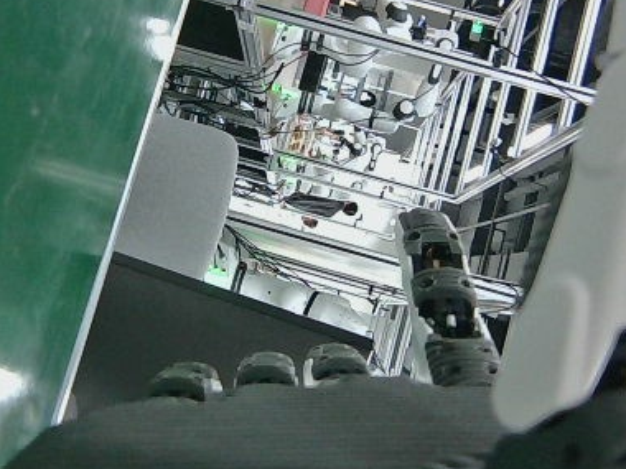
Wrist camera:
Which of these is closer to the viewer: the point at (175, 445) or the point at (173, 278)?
the point at (175, 445)
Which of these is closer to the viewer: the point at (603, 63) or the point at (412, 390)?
the point at (603, 63)
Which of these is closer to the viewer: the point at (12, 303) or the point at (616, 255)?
the point at (616, 255)
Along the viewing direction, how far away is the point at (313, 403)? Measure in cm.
10.8cm
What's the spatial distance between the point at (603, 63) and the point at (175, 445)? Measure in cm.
6.8cm
